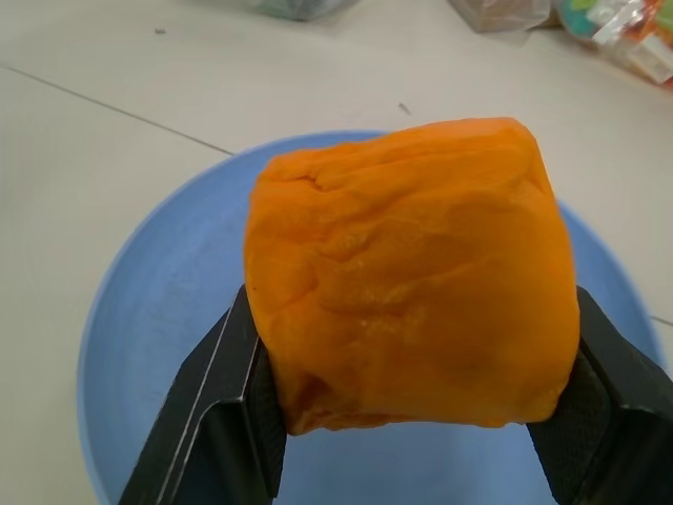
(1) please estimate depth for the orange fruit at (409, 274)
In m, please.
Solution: Around 0.060 metres.
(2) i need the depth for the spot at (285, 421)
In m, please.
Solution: Around 0.070 metres.
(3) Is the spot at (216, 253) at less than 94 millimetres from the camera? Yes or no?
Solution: No.
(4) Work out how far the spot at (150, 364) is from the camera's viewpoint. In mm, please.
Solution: Around 155 millimetres.
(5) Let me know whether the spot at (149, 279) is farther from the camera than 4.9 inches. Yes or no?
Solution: Yes.
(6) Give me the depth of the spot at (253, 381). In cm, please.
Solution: Around 6.0 centimetres.
